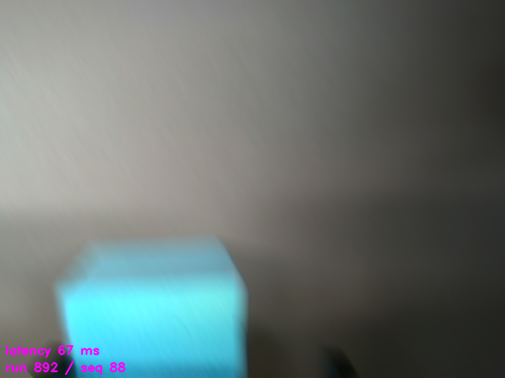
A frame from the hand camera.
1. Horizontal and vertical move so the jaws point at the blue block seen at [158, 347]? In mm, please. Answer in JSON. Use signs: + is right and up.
{"right_mm": -13, "up_mm": 21}
